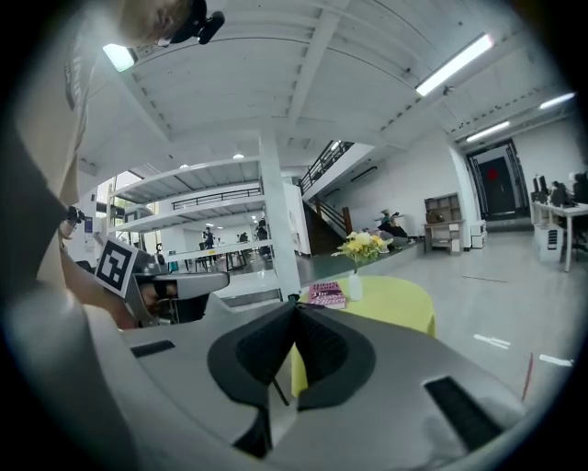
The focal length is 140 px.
[request] Report the point-to-point distance between point (x=343, y=266) and the vase at (x=355, y=286). Give it in meters.
[reply] Roughly 2.13 m.
[request] Give the depth of point (x=411, y=180) relative to the camera. Give it in meters.
[reply] 2.98 m or so.
[request] Where along the depth axis is point (x=327, y=116), counting from the camera (meters)?
[reply] 1.94 m.
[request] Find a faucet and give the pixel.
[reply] I can't find the faucet in this picture.
